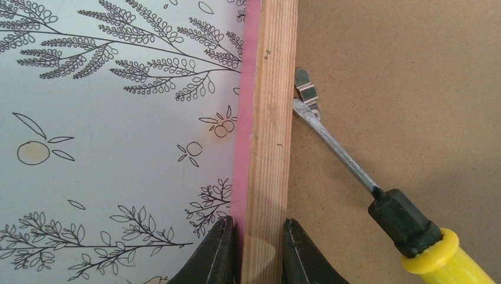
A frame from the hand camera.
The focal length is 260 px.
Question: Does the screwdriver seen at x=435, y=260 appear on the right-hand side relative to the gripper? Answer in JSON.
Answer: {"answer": true}

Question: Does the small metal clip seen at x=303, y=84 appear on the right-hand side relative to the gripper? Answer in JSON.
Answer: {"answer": true}

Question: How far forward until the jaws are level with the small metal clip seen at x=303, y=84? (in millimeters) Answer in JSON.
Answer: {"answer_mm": 34}

